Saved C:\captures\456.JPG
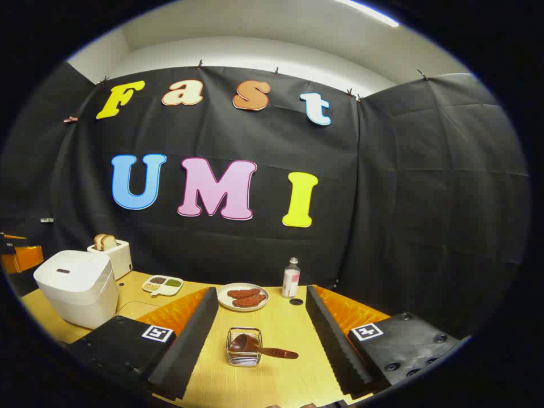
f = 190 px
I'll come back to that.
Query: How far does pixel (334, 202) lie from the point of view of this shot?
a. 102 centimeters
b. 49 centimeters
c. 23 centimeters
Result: a. 102 centimeters
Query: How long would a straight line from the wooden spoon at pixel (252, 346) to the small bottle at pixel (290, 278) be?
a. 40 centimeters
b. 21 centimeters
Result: a. 40 centimeters
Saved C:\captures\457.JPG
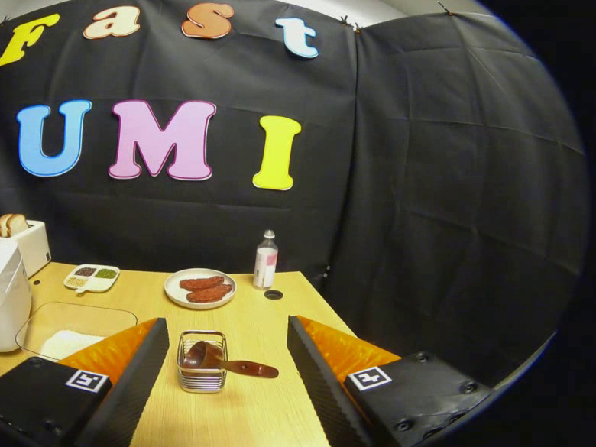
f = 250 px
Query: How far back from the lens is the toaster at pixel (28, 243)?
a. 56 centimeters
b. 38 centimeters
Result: b. 38 centimeters
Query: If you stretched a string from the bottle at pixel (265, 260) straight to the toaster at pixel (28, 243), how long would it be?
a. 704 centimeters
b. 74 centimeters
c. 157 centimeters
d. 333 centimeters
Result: b. 74 centimeters
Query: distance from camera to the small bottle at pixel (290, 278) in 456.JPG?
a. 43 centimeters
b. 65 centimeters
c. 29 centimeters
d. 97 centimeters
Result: b. 65 centimeters
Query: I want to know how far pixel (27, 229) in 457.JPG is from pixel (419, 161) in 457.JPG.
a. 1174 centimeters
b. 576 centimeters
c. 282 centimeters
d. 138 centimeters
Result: d. 138 centimeters
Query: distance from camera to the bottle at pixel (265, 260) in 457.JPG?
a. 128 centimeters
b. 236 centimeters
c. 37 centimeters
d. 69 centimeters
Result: d. 69 centimeters
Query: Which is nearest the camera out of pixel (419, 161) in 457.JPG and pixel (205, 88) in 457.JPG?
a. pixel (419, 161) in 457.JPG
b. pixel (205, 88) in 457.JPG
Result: b. pixel (205, 88) in 457.JPG
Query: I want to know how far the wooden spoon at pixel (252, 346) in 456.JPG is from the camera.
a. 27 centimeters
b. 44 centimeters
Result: a. 27 centimeters
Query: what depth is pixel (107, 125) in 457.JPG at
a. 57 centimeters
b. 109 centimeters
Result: a. 57 centimeters
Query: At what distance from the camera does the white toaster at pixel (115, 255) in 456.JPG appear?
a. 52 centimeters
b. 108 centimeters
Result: a. 52 centimeters
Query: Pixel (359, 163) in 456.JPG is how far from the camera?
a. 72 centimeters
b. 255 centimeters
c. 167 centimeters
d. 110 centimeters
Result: d. 110 centimeters
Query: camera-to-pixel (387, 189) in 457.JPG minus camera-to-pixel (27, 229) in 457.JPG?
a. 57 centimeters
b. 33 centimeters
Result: a. 57 centimeters
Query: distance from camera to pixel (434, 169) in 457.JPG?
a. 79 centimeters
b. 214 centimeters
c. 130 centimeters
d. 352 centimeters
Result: a. 79 centimeters
